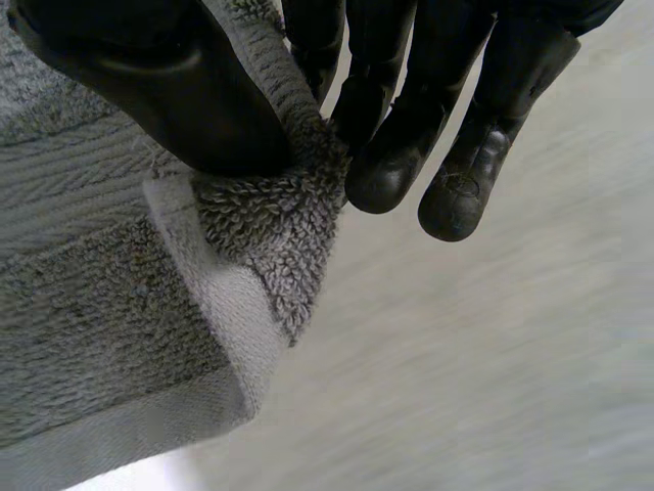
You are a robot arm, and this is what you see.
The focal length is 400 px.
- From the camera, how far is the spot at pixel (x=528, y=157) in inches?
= 19.3
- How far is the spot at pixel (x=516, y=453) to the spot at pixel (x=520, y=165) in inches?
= 14.7
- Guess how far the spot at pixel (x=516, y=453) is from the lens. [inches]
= 20.5
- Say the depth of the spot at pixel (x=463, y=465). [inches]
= 20.7
